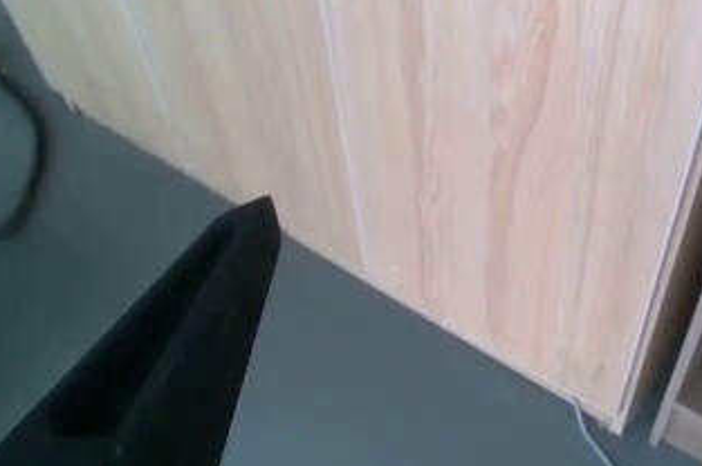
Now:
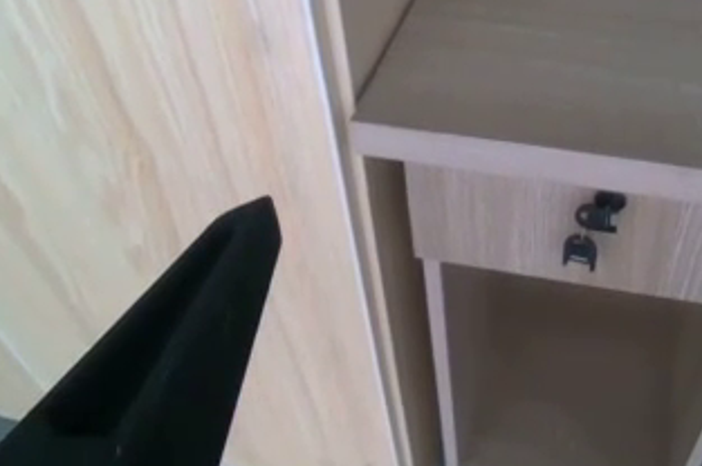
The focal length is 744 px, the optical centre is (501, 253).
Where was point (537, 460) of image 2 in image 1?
out of view
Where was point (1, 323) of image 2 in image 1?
[352, 153]
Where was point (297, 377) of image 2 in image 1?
[578, 261]
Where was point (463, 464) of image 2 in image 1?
[680, 398]
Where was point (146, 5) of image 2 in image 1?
out of view
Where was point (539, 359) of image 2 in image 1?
out of view
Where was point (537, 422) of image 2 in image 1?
out of view
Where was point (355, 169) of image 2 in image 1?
out of view
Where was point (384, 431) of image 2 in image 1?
[632, 336]
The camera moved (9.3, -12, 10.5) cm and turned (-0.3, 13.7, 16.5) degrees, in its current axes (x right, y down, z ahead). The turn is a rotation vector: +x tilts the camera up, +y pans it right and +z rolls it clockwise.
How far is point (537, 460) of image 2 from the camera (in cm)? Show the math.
Same point in image 1: out of view, so can't triangulate
Estimated depth ≈ 98.6 cm
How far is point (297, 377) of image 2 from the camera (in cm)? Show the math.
Same point in image 1: (578, 261)
Lens distortion: small
Corrected for the turn = (578, 261) rotated by (0.3, -13.7, -16.5) degrees = (400, 261)
Parallax in y = 261 - 377 = -116 px
Pixels from centre = 261 - 253 = 8 px
Depth = (focal length · move down - pixels from centre · move ahead) / parallax = (744 · (-12) - 8 · 10.5) / (-116) = (-8928 - 84) / (-116) = -9012 / (-116) = 77.7 cm
